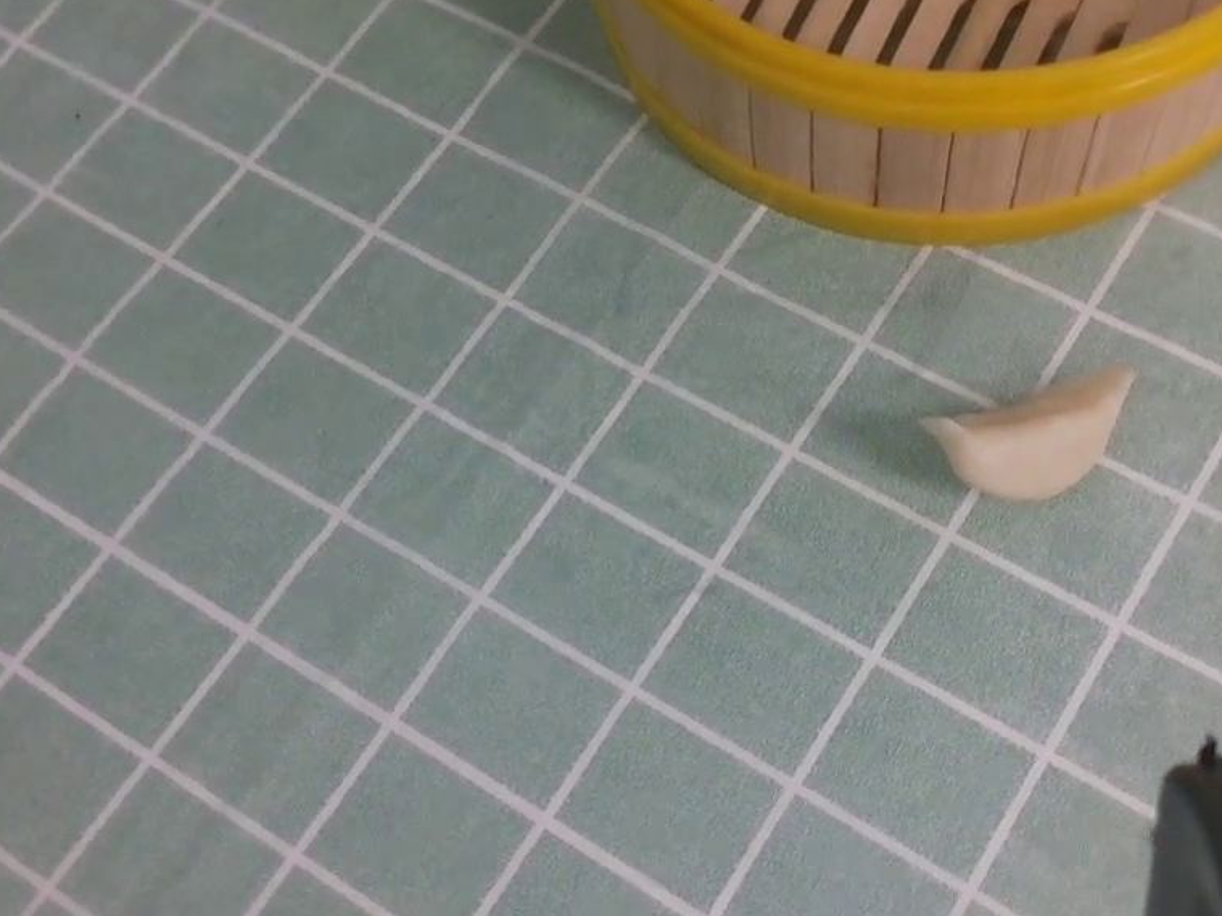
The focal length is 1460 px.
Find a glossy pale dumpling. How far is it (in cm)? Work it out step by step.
Pixel: (1027, 446)
Endpoints: (1029, 401), (1055, 495)
Span in pixels = sqrt((1055 - 1029)^2 + (495 - 401)^2) = 98 px
Real span: about 2.5 cm
Depth = focal length * real span / span in pixels = 1460 * 2.5 / 98 = 37.2 cm
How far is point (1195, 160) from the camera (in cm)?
41.2
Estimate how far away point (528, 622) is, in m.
0.383
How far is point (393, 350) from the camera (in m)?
0.418
